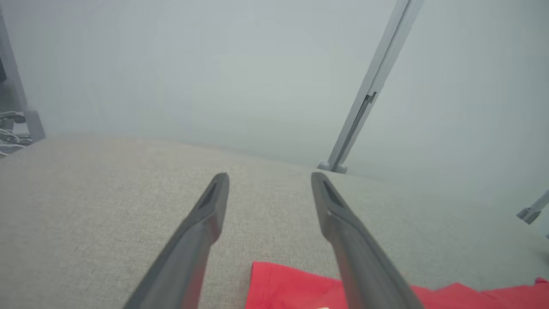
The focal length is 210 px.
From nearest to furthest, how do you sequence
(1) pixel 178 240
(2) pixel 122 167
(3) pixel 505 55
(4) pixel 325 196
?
1. (1) pixel 178 240
2. (4) pixel 325 196
3. (2) pixel 122 167
4. (3) pixel 505 55

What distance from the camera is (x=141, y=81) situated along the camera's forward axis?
579 millimetres

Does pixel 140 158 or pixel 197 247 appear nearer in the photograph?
pixel 197 247

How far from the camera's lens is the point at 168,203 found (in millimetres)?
254

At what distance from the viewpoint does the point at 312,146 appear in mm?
720

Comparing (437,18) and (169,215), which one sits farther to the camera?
(437,18)

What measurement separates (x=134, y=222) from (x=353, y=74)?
631 mm

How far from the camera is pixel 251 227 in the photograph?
25.1cm

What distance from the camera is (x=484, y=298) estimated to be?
0.695 ft

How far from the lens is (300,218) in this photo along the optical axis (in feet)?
0.93

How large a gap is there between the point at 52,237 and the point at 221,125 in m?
0.51

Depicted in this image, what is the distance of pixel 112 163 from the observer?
298 millimetres

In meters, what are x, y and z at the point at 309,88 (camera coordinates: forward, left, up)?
(0.622, -0.100, 0.218)

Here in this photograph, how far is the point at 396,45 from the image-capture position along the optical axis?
1.915ft

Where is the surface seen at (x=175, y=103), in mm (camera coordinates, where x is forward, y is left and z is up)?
(616, 298, 174)

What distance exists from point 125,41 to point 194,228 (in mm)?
674

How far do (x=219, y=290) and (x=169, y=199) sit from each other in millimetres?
132

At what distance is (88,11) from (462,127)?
116.8 cm

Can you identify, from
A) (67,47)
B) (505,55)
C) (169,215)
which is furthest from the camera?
(505,55)

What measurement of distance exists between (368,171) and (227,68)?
0.61m

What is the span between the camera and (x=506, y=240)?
37.2cm

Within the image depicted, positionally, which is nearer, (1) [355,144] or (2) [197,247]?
(2) [197,247]

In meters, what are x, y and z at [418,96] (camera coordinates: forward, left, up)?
(0.656, -0.457, 0.208)
